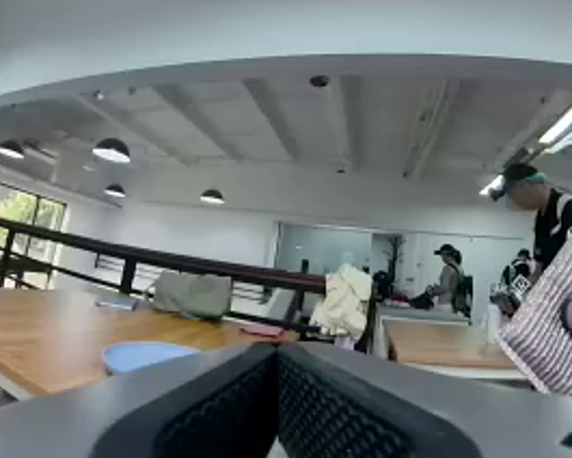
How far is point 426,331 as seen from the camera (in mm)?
1751

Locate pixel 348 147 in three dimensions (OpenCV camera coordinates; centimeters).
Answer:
(107.9, -137.4, 537.4)

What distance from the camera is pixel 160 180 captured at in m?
6.528

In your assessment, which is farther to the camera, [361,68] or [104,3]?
[104,3]

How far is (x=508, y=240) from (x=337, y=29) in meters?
5.675

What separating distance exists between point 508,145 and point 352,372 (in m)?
5.816

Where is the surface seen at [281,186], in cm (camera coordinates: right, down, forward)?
(-8.6, -81.7, 627.6)

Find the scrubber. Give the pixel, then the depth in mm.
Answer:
(564, 359), 198 mm

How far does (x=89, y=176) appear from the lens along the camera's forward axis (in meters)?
5.852

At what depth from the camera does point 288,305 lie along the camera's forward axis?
5144 millimetres

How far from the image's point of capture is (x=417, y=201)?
232.58 inches

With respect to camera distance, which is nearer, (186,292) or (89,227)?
(186,292)

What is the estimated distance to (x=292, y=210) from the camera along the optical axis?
20.294 feet

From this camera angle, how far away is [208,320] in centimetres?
124.9

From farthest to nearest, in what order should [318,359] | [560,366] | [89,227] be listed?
[89,227] → [560,366] → [318,359]

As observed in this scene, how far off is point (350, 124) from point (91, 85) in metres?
3.763

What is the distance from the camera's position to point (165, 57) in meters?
1.815

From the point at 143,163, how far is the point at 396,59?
618.7cm

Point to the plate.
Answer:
[156,359]
